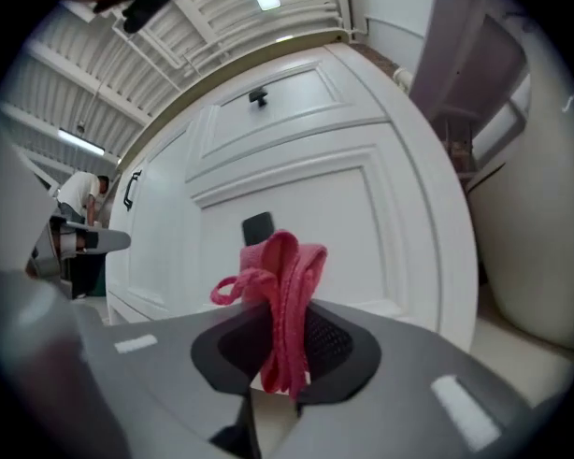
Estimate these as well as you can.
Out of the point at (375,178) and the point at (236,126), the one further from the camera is the point at (236,126).
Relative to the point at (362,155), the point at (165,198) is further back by 9.5 centimeters.
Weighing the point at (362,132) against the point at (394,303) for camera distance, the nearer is the point at (394,303).
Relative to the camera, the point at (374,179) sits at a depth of 11.4 centimeters.
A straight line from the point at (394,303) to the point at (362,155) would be 14.0 centimeters long.
